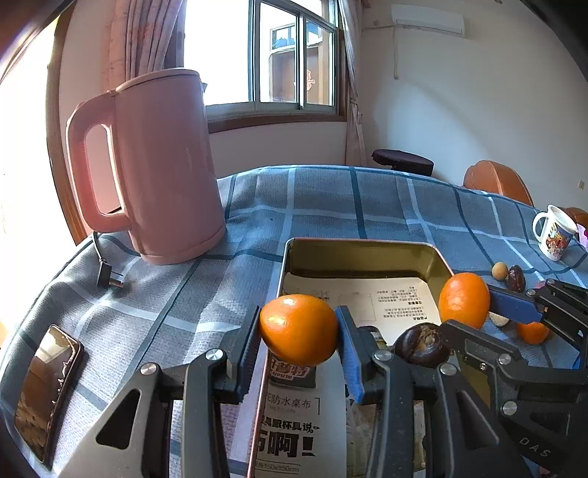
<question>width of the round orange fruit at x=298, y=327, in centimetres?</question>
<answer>~3.6 centimeters.</answer>
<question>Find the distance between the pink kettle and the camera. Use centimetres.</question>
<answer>~16.8 centimeters.</answer>
